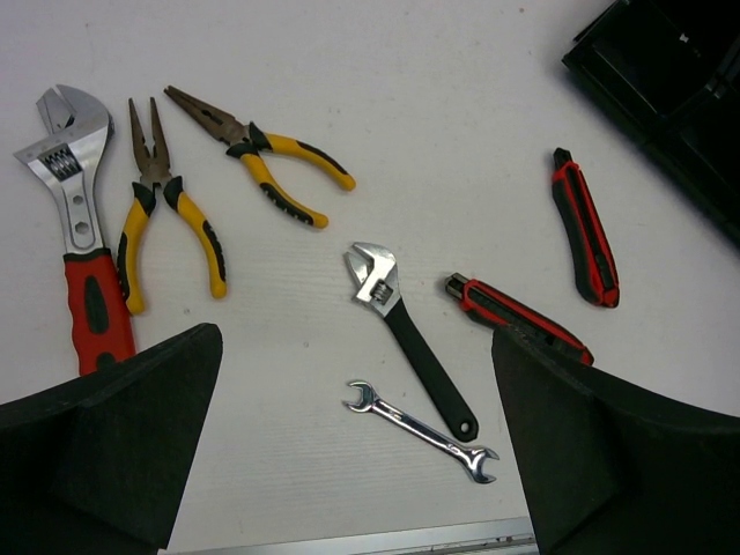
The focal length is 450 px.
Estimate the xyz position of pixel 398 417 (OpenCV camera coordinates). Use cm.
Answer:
(2.0, 10.8, 36.4)

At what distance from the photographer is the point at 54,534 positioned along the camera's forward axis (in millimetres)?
76

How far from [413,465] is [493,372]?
104 millimetres

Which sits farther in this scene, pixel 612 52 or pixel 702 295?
pixel 702 295

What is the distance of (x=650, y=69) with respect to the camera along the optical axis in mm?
472

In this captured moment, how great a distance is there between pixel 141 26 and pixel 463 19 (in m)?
0.288

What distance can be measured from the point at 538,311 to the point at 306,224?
223mm

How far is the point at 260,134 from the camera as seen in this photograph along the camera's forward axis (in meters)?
0.353

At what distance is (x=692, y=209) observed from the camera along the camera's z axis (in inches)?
18.99

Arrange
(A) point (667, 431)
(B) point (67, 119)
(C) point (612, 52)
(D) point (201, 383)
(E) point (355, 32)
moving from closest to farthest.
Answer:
(A) point (667, 431) → (D) point (201, 383) → (B) point (67, 119) → (E) point (355, 32) → (C) point (612, 52)

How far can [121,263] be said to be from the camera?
31.3 centimetres

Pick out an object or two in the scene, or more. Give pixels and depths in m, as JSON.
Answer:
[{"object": "black-handled adjustable wrench", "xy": [411, 335], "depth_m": 0.370}, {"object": "red-handled adjustable wrench", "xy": [82, 231], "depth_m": 0.314}, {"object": "small open-ended wrench", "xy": [423, 430], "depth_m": 0.368}]

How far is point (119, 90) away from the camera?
0.340 m

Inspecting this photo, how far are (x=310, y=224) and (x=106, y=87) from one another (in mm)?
184

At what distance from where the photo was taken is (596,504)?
0.266 feet

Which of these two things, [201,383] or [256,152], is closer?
[201,383]

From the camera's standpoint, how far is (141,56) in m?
0.348

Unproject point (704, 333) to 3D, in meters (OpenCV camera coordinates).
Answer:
(0.346, 0.052, 0.465)
